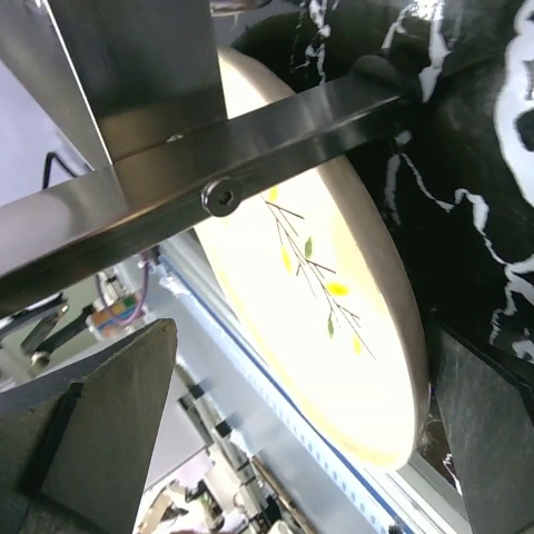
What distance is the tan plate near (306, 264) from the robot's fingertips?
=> 5.8 centimetres
